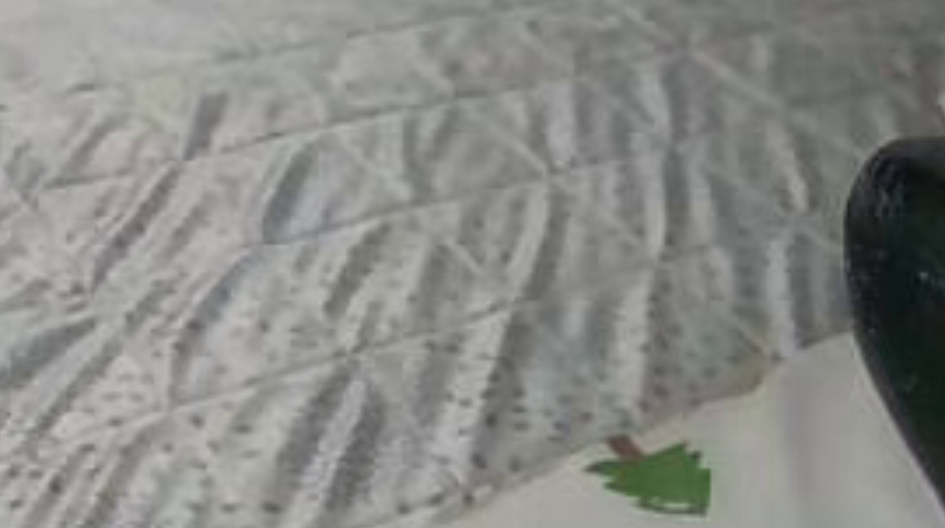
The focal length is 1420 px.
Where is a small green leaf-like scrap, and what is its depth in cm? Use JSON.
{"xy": [663, 480], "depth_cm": 47.4}
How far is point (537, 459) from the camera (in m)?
0.645
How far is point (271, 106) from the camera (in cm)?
89.3
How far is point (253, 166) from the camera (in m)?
0.834
